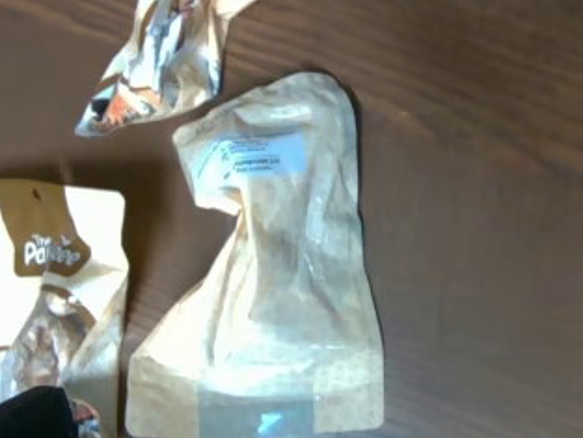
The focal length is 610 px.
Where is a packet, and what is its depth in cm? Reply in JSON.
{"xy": [256, 366], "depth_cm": 36.1}
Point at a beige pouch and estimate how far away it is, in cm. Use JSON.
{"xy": [36, 230], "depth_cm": 38.7}
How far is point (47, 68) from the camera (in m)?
0.415
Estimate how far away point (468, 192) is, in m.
0.392
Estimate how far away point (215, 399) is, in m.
0.359
